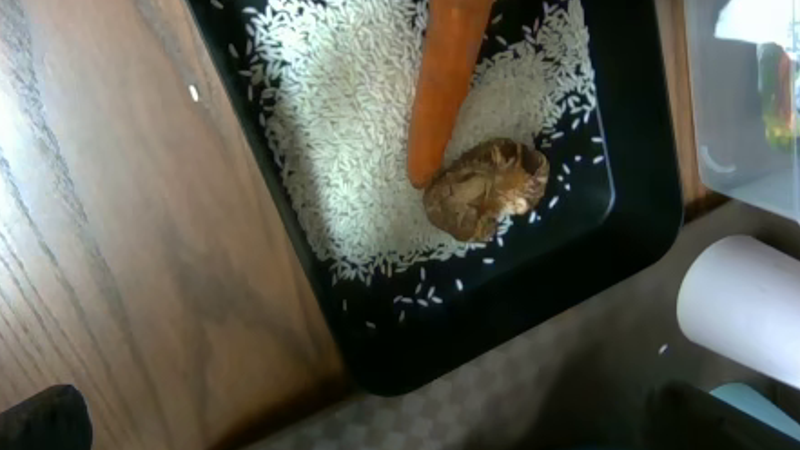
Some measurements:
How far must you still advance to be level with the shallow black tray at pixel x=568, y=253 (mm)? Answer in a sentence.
In the gripper's forward direction, the gap from the tips to the shallow black tray at pixel x=568, y=253 measures 212 millimetres.
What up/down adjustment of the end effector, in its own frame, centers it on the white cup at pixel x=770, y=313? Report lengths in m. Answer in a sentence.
The up/down move of the end effector in its own frame that lines it up with the white cup at pixel x=770, y=313 is 0.122 metres down.
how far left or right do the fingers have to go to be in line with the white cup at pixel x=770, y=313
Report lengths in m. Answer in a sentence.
Laterally, the white cup at pixel x=770, y=313 lies away from the gripper tips by 0.222 metres to the right.
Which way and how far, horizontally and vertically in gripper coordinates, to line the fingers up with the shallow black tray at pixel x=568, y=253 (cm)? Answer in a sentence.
To center the shallow black tray at pixel x=568, y=253 on the tool axis, the gripper moves 11.1 centimetres to the right and 9.5 centimetres down.
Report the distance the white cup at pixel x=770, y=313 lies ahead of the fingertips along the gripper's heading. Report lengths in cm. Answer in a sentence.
The axial distance from the jaws to the white cup at pixel x=770, y=313 is 19.4 centimetres.
